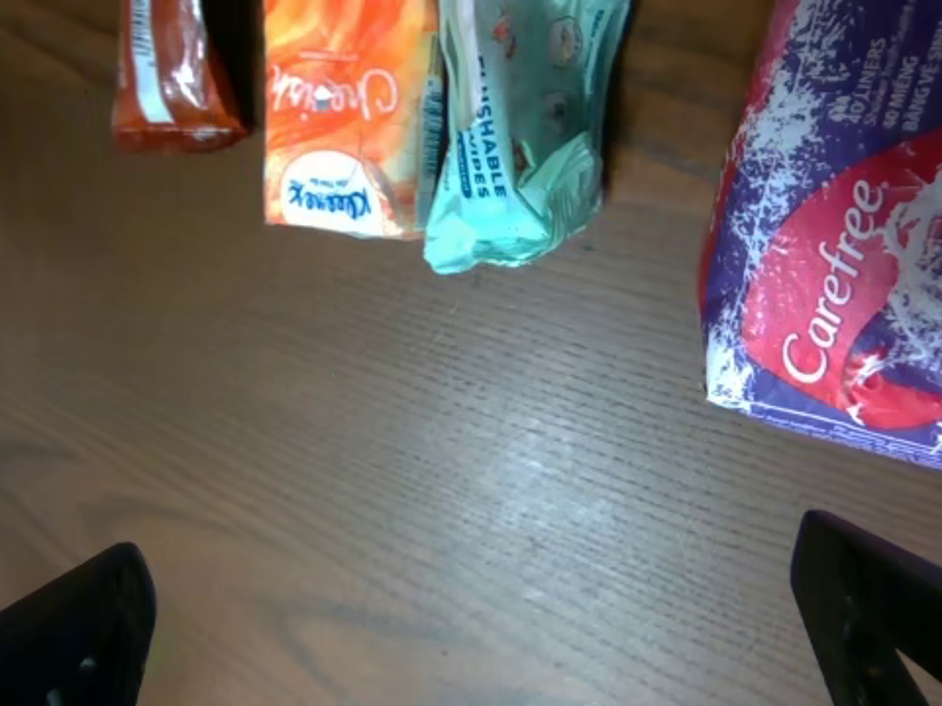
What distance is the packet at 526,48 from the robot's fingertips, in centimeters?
12.8 centimeters
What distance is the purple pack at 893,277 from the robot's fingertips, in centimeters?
9.9 centimeters
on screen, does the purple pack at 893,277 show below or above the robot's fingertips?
above
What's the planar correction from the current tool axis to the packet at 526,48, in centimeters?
1.8 centimeters to the right, then 7.4 centimeters up
